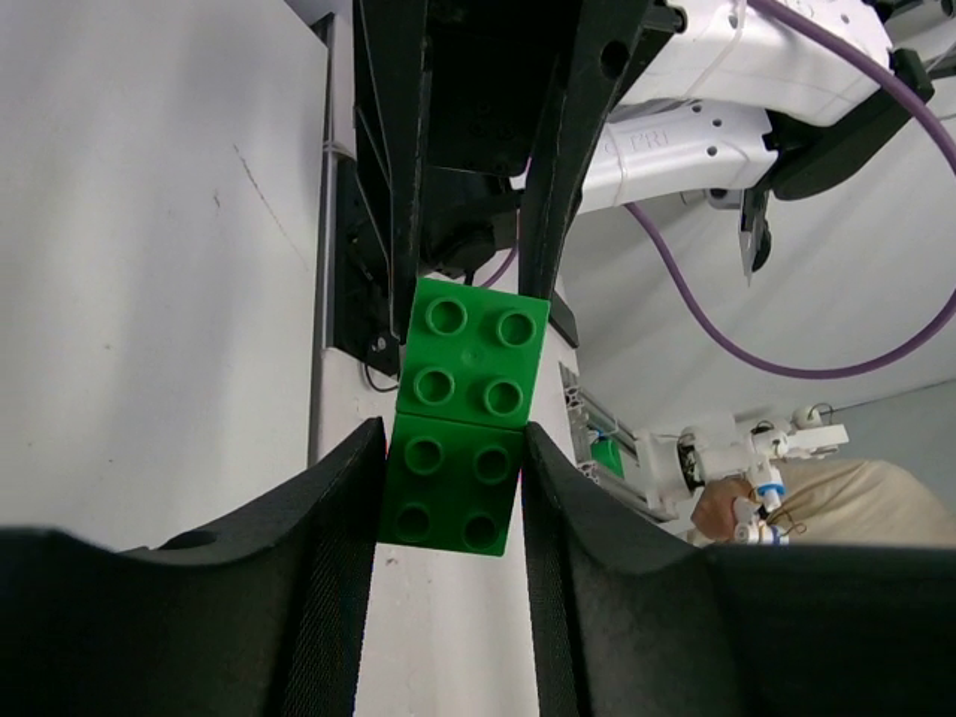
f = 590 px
The depth of the green brick near 453,471 is 14cm.
